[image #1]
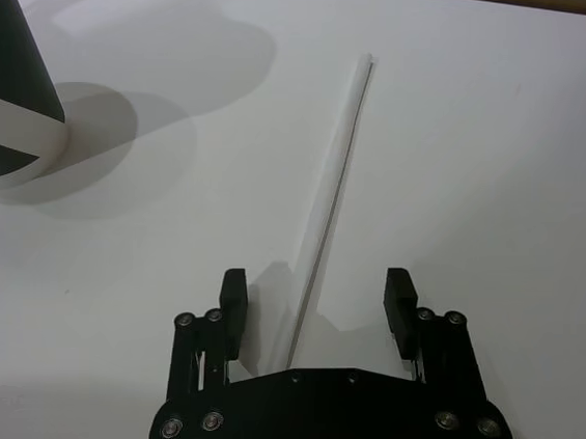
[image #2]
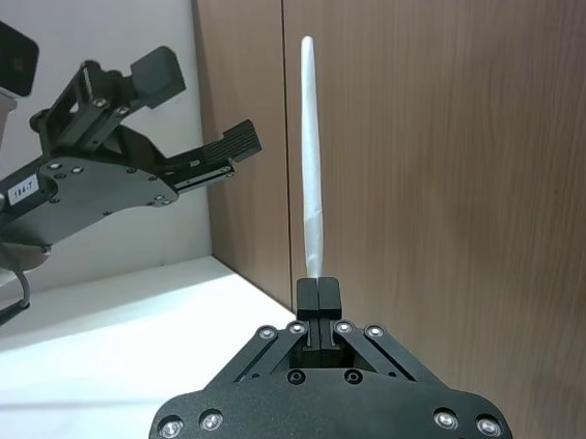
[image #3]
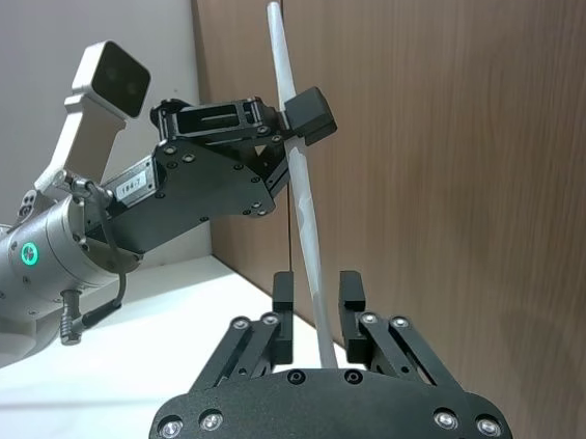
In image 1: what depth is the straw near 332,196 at About 21.1 centimeters
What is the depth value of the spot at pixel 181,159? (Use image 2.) About 25.4 centimeters
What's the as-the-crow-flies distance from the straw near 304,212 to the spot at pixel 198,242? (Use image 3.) About 79.7 centimeters
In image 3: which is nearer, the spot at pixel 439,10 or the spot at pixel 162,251 The spot at pixel 439,10
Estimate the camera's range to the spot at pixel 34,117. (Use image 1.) About 19.4 centimeters
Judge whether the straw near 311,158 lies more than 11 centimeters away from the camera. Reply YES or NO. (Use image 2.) YES
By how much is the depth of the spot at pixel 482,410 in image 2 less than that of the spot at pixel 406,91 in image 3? 31.0 centimeters
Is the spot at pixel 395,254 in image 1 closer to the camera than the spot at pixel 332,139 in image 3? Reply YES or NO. YES
